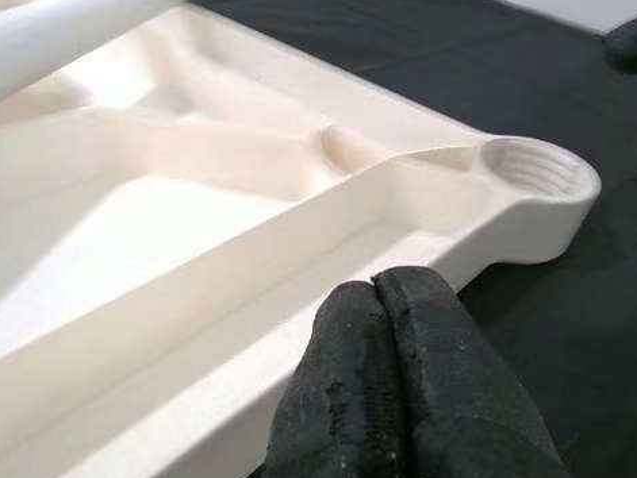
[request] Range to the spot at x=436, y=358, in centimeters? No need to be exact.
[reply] It's 7 centimeters away.
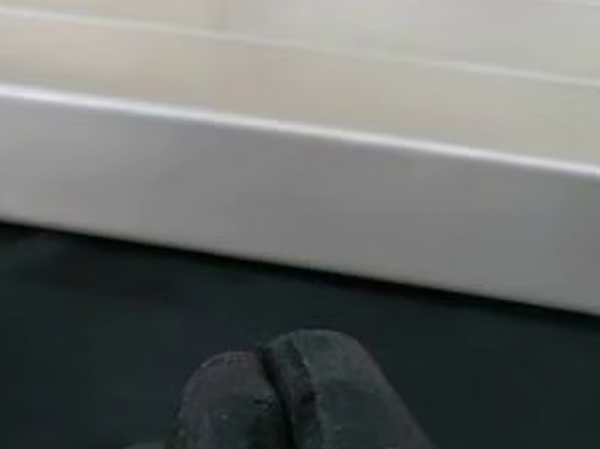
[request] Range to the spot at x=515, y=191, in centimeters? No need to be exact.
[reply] It's 17 centimeters away.
